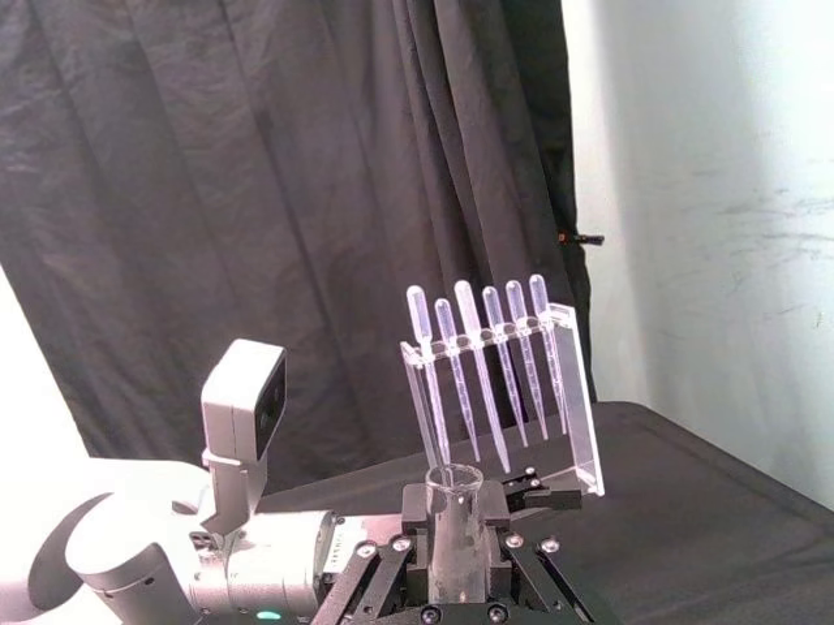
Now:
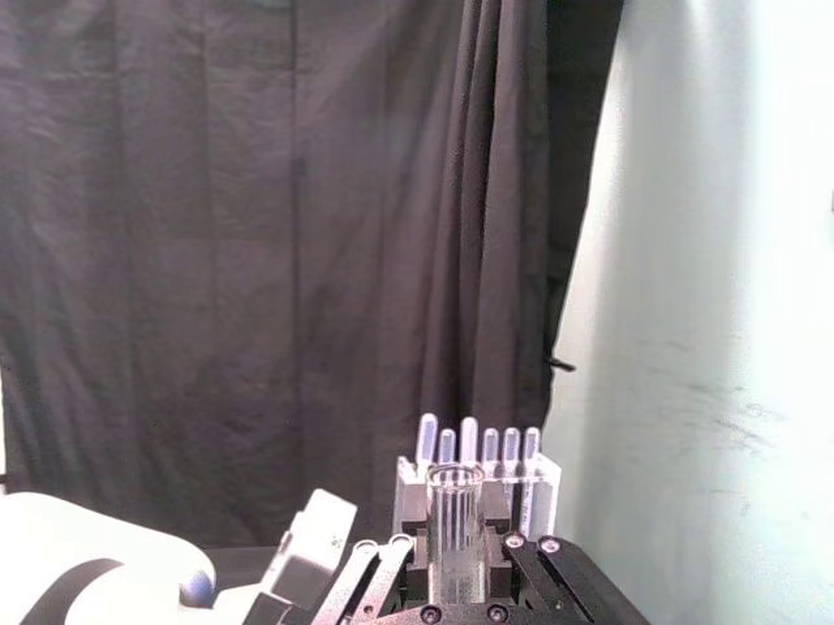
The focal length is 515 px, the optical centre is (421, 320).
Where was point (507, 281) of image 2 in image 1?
[494, 156]
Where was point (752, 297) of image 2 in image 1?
[771, 82]
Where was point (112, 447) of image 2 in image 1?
[183, 443]
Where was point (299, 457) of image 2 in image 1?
[354, 405]
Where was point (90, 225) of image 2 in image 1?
[93, 243]
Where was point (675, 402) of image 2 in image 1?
[717, 235]
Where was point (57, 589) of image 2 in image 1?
[61, 528]
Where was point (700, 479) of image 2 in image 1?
[763, 306]
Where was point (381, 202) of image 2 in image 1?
[354, 128]
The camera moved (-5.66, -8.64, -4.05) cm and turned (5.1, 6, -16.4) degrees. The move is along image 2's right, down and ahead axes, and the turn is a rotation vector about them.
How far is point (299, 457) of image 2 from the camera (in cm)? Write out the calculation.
Match in image 1: (354, 405)
Lens distortion: small
With the camera's turn undone = (354, 405) rotated by (-5.1, -6, 16.4) degrees = (268, 423)
Parallax in y = 423 − 457 = -34 px
Pixels from centre = 423 − 320 = 103 px
Depth = (focal length × move down − pixels from centre × move ahead) ÷ parallax = (515 × (-8.64) − 103 × (-4.05)) ÷ (-34) = (-4449.6 − (-417.15)) ÷ (-34) = -4032.45 ÷ (-34) = 118.6 cm
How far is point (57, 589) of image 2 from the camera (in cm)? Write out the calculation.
Match in image 1: (61, 528)
Lens distortion: small
With the camera's turn undone = (61, 528) rotated by (-5.1, -6, 16.4) degrees = (-99, 470)
Parallax in x = -99 − 57 = -156 px
Pixels from centre = -99 − 421 = -520 px
Depth = (focal length × move right − pixels from centre × move ahead) ÷ parallax = (515 × (-5.66) − (-520) × (-4.05)) ÷ (-156) = (-2914.9 − 2106) ÷ (-156) = -5020.9 ÷ (-156) = 32.2 cm
